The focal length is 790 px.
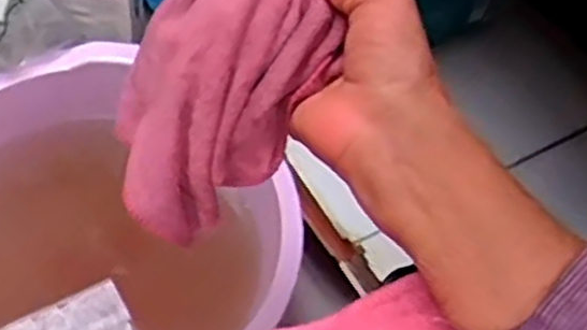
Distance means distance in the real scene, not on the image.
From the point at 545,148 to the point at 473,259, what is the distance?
2.159ft

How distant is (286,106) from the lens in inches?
16.23

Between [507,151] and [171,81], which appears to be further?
[507,151]

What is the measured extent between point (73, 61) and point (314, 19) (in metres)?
0.442

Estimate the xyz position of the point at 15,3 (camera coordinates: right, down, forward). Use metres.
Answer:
(-0.268, -0.156, 0.735)

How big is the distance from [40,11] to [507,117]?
571 mm

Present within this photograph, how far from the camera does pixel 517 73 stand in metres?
1.001

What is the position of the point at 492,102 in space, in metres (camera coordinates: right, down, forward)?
(0.237, -0.076, 1.003)

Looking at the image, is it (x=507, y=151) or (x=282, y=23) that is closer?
(x=282, y=23)

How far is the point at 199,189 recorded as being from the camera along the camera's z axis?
1.386 ft

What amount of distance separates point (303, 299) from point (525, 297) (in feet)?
1.915

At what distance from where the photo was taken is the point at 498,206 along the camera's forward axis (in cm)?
36.0

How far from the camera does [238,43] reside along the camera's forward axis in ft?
1.287

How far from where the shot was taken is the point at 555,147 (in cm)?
97.7

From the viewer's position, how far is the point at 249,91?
0.400 m

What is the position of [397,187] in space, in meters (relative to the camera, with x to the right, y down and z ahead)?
(0.045, 0.010, 0.368)

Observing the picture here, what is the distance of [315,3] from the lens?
410 mm

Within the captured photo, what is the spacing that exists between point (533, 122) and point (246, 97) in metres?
0.679

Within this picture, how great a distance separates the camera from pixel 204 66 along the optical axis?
39.5 cm

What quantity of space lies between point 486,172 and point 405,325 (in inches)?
3.39
